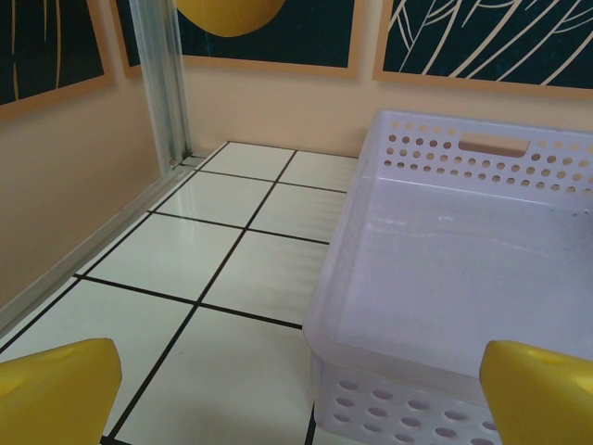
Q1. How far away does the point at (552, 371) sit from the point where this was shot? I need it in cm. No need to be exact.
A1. 7 centimeters or so.

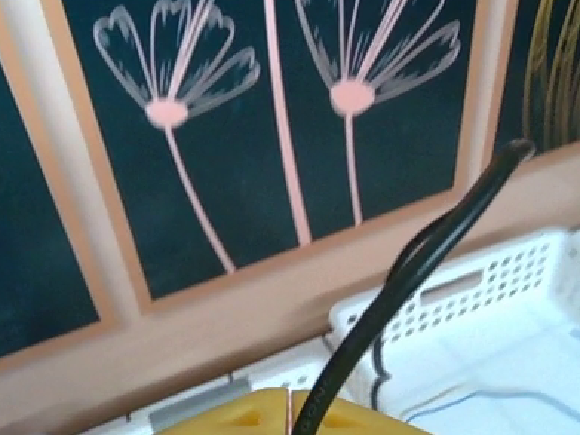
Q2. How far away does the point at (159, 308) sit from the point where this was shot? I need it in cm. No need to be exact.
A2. 49 centimeters or so.

